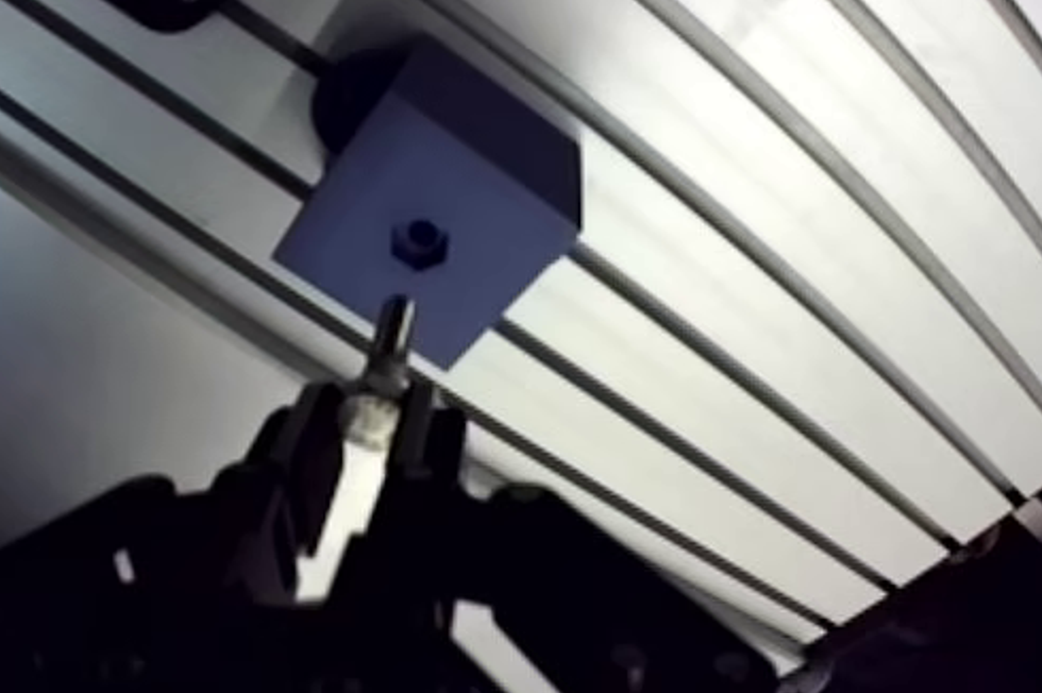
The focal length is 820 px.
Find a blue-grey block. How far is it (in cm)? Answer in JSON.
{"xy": [454, 160], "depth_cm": 24.3}
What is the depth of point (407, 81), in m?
0.243
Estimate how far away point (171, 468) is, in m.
0.413
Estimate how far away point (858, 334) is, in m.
0.361
